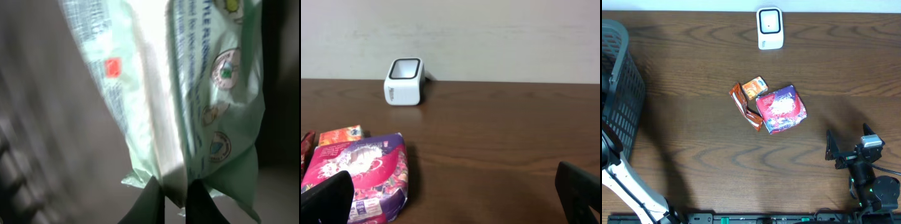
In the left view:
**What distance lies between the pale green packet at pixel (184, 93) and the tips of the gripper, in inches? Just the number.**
1.9

